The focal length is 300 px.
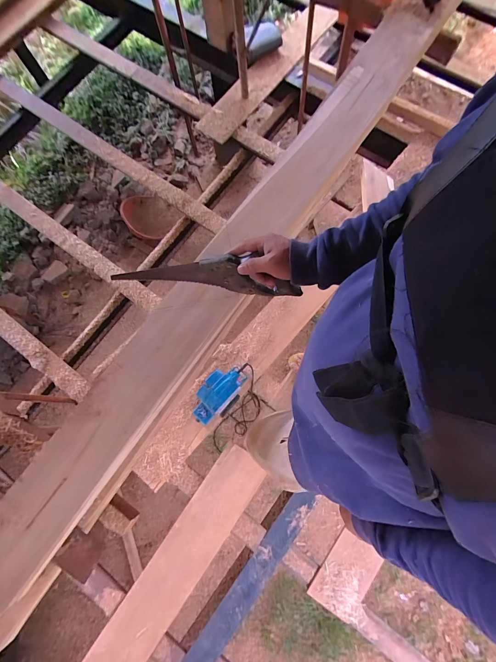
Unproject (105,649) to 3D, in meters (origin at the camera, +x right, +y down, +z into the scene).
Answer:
(-0.486, 1.090, 1.036)

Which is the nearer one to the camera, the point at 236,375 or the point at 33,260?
the point at 236,375

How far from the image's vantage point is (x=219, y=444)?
2.044 m

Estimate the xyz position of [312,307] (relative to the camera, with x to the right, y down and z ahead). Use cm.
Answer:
(28.3, -10.1, 132.1)

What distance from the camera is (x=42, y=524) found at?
0.535 m

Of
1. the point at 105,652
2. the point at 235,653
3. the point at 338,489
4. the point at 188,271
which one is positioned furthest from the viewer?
the point at 235,653

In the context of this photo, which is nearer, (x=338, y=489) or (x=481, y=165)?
(x=481, y=165)

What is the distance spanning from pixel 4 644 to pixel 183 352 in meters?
0.658

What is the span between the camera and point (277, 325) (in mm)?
1331

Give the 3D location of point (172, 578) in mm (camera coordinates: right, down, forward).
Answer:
(-275, 900, 1104)

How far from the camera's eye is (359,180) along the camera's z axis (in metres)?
1.441

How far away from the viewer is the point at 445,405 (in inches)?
6.00

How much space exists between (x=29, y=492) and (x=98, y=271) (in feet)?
3.480

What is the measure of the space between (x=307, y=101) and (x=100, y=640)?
2.459 meters

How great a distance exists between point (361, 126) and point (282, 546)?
139.7 centimetres

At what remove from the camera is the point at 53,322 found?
2.102 metres

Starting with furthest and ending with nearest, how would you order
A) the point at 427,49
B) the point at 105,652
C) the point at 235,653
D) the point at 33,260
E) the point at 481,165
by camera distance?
the point at 33,260, the point at 235,653, the point at 105,652, the point at 427,49, the point at 481,165

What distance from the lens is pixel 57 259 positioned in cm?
227.7

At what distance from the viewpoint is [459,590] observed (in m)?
0.317

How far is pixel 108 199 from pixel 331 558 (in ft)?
8.644

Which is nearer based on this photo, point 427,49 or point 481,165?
point 481,165

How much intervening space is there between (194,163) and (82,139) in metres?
1.129

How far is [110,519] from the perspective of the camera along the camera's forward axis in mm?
683
